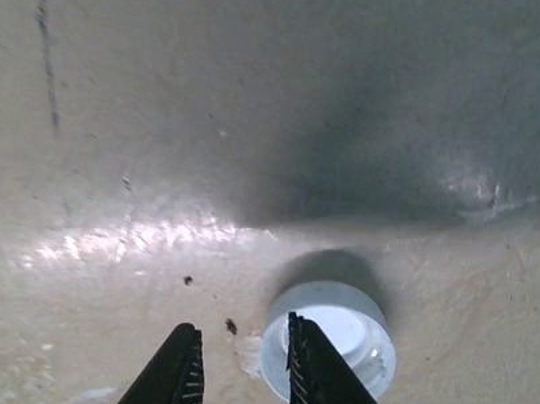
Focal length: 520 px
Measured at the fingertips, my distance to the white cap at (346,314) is 3.7 centimetres.
